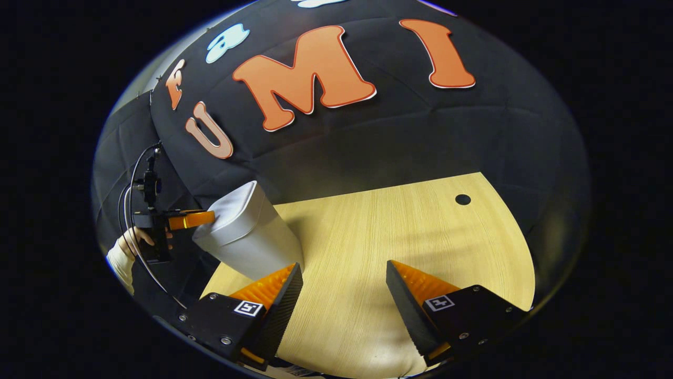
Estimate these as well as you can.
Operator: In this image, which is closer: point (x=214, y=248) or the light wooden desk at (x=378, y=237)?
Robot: Point (x=214, y=248)
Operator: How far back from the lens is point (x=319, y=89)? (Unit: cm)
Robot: 41.1cm
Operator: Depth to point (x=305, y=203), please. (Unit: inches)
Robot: 33.3in
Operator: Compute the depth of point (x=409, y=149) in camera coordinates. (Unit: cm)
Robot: 53.9cm
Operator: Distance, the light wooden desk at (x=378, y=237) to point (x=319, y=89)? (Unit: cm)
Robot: 55.0cm
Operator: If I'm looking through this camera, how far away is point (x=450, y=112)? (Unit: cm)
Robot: 39.7cm
